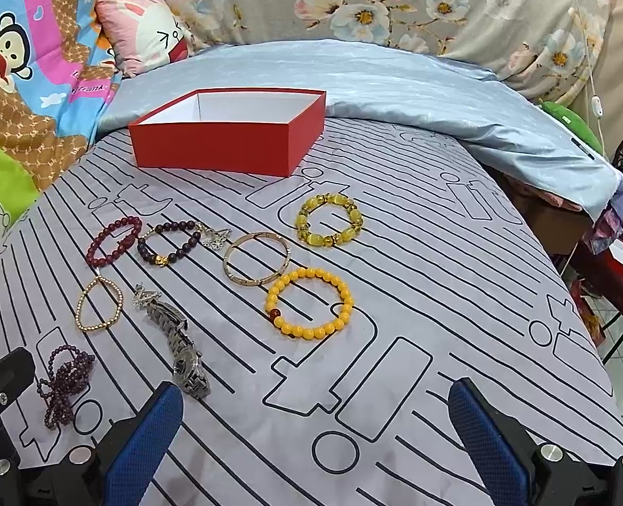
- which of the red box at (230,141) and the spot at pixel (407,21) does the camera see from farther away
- Measured from the camera, the farther of the red box at (230,141) and the spot at pixel (407,21) is the spot at pixel (407,21).
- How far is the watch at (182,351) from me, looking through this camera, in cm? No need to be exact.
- The watch at (182,351) appears at a camera distance of 19 cm.
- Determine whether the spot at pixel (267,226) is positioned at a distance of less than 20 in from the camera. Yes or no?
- yes
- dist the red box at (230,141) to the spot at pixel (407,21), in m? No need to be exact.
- The spot at pixel (407,21) lies at a distance from the red box at (230,141) of about 1.11 m.
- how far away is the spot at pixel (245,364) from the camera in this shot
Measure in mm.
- The distance between the lens and the spot at pixel (245,364) is 195 mm.
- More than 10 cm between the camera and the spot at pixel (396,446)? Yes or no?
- yes
